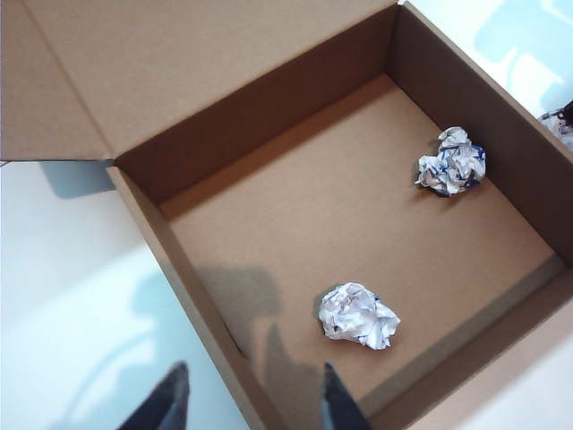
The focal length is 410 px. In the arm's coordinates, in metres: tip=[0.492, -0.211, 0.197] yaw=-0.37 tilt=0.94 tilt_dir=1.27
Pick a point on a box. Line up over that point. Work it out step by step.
Box: at (265, 129)
Where the gripper would land: (298, 395)
Offset right in the image ≈ -0.023 m
Offset up in the image ≈ 0.164 m
Image right, in the arm's axes = (cos(yaw), sin(yaw)) = (cos(-0.37), sin(-0.37)) = (0.932, -0.362)
Image up, in the arm's axes = (-sin(yaw), cos(yaw)) = (0.362, 0.932)
Move = offset right × image right + offset up × image up = -0.023 × (0.932, -0.362) + 0.164 × (0.362, 0.932) = (0.038, 0.161) m
Target = tip + move = (0.492, -0.211) + (0.038, 0.161) = (0.530, -0.050) m
Length of the move = √(0.038² + 0.161²) = 0.165 m
Lined up before the move (within 0.02 m)? 0.165 ≥ 0.02, so no
